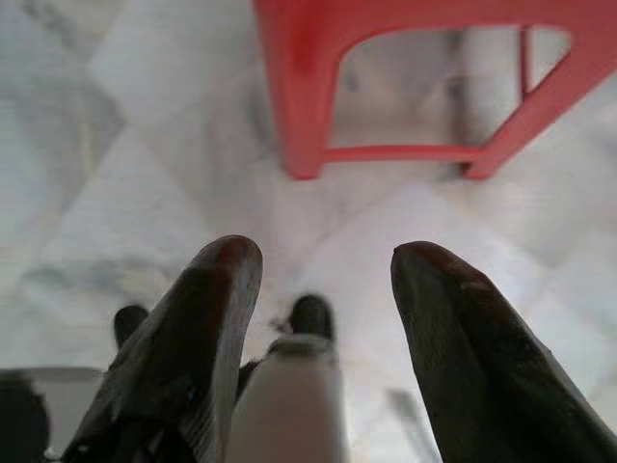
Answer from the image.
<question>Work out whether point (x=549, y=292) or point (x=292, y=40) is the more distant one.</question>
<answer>Point (x=549, y=292) is more distant.</answer>
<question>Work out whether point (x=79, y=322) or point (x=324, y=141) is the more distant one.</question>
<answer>Point (x=79, y=322) is more distant.</answer>
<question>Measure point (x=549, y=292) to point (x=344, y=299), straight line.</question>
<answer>I'd say 12.9 in.</answer>
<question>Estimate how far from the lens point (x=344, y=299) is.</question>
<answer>24.8 in or so.</answer>
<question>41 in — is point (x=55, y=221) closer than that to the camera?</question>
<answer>Yes</answer>
